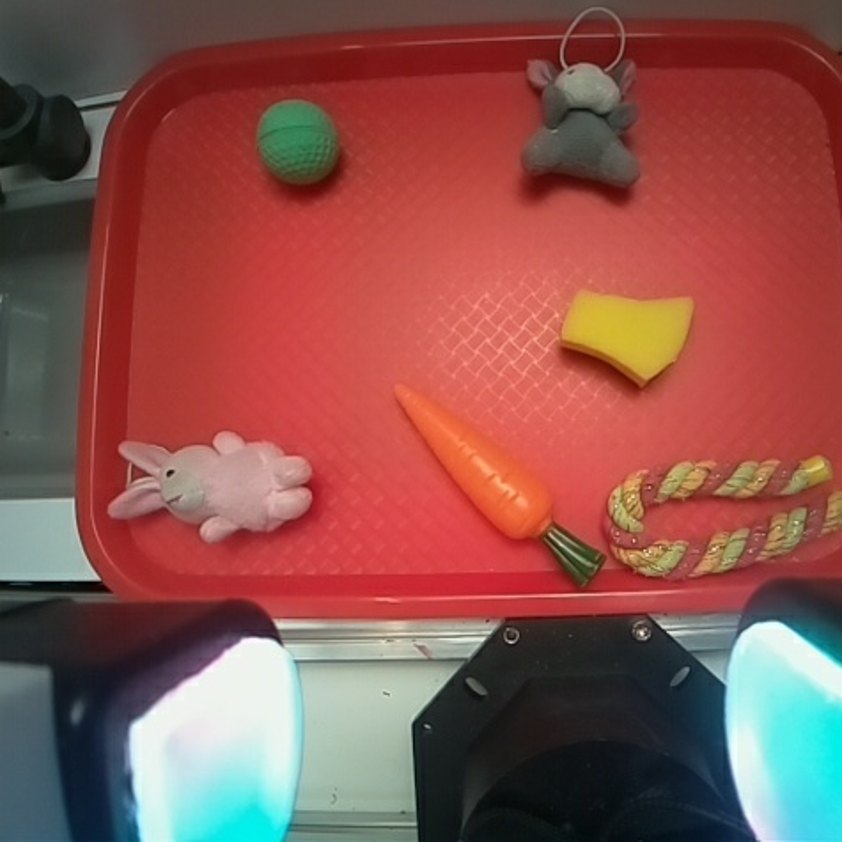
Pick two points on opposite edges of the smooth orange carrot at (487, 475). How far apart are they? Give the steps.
True span ≈ 13.1 cm
Edges: (399, 387), (591, 579)
Apparent span = √((591 − 399)² + (579 − 387)²) = 272 px
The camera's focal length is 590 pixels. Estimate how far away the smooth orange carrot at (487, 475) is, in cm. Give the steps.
Distance = focal length × true span / apparent span = 590 × 13.1 / 272 = 28.4 cm
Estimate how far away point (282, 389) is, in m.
0.301
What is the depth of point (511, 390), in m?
0.297
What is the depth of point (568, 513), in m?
0.290
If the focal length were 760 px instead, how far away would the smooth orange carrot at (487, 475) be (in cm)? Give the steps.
Distance = focal length × true span / apparent span = 760 × 13.1 / 272 = 36.6 cm
